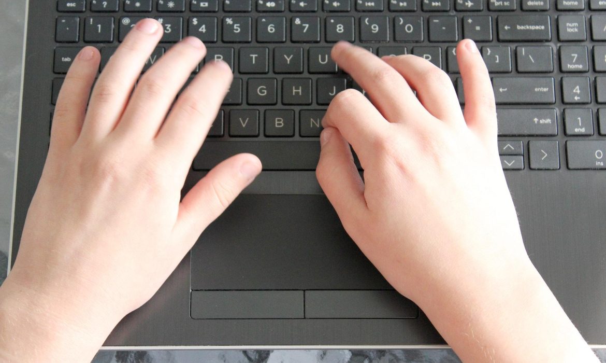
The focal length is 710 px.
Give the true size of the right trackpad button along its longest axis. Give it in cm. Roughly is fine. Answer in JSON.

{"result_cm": 6}

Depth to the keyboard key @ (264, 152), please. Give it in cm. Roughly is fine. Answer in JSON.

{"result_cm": 38}

